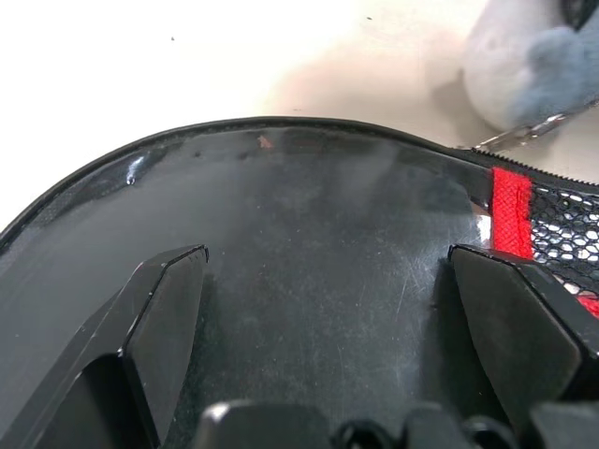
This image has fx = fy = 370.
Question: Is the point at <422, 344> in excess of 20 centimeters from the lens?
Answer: No

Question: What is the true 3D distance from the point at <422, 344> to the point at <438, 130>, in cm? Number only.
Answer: 9.6

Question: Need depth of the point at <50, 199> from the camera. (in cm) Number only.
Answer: 11.8

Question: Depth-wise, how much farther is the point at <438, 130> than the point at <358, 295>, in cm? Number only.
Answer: 5.2

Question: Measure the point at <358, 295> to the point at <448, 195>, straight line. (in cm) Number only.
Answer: 4.6

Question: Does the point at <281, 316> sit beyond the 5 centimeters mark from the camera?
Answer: Yes

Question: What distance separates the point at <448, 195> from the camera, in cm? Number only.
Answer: 11.9

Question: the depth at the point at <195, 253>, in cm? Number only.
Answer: 9.5

